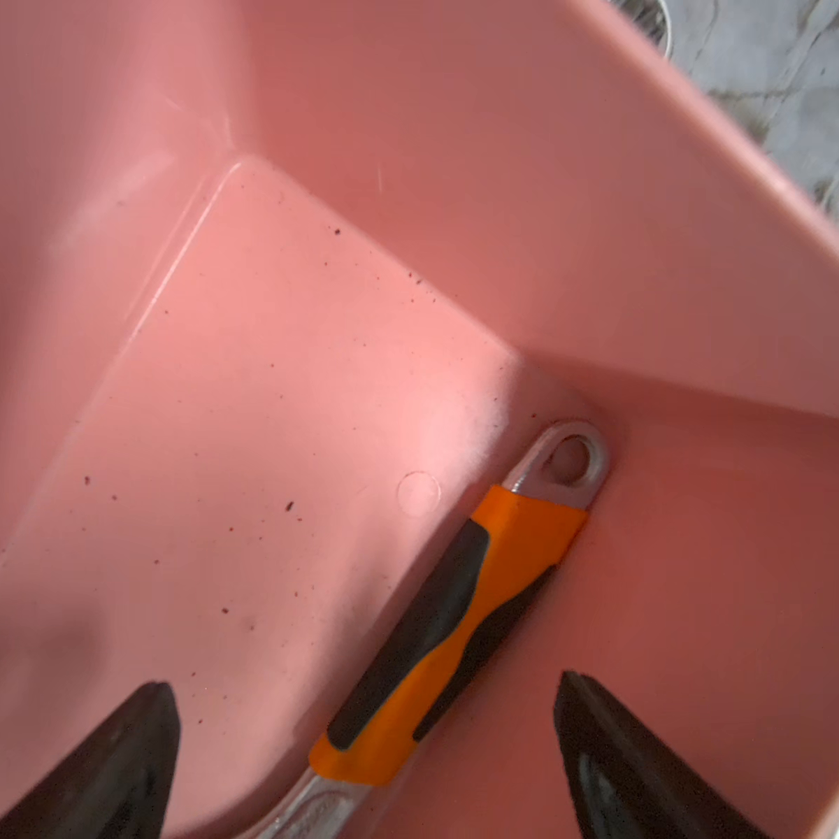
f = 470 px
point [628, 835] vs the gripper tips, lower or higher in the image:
lower
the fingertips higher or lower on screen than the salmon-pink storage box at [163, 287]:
lower
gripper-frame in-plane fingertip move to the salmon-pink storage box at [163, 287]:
5 centimeters left and 6 centimeters up
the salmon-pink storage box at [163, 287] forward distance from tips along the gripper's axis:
6 centimeters
